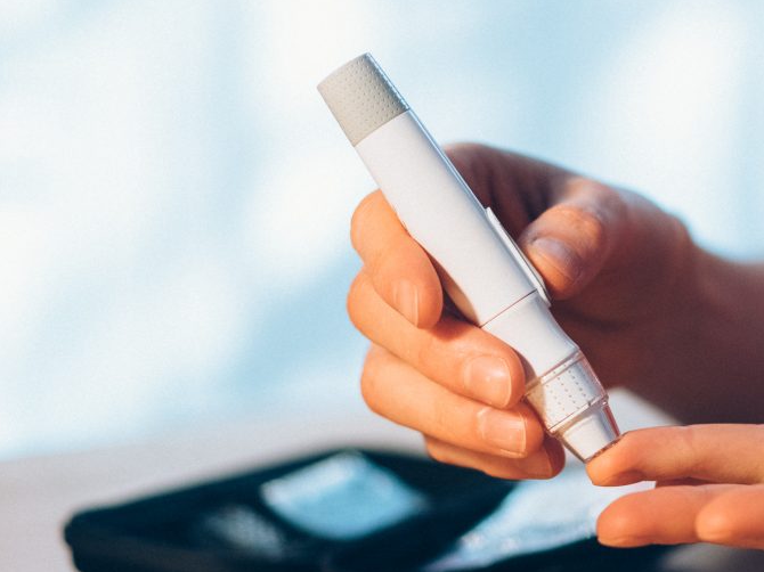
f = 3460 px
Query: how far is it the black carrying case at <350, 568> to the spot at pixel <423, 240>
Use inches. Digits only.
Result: 4.0
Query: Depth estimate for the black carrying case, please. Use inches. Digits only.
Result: 36.0
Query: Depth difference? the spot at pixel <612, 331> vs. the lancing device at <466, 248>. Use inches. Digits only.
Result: 6.1
